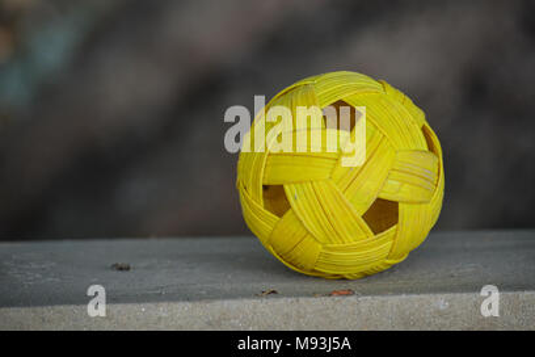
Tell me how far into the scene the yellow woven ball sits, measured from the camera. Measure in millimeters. 715 mm
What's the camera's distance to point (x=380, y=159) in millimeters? 721 mm
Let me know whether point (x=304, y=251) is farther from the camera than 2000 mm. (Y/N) N
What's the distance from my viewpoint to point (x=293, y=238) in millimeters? 734 mm
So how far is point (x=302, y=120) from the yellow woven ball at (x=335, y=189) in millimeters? 50 mm
